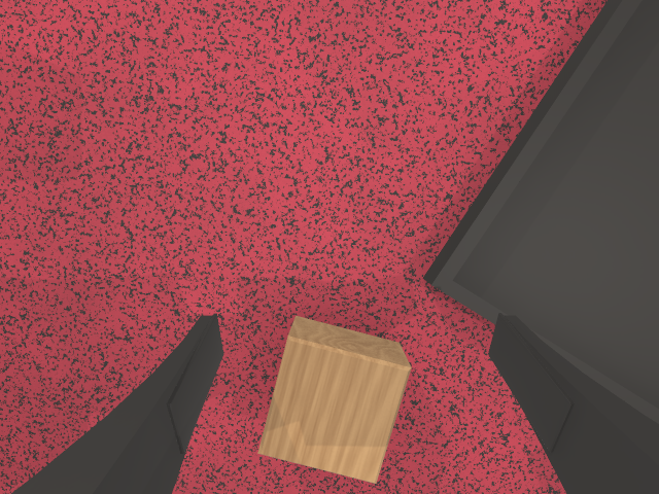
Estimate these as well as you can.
From the camera, how far is the surface at (339, 114)? In mm, please. Leave out the unit. -> 133
Could you tell me how far apart the surface at (319, 258) and the block near (335, 399) really are? In mm, please. Leave out the unit. -> 55
What is the true 3D distance from the surface at (278, 63) to the surface at (607, 162)? In mm, please. Leave out the unit. -> 136
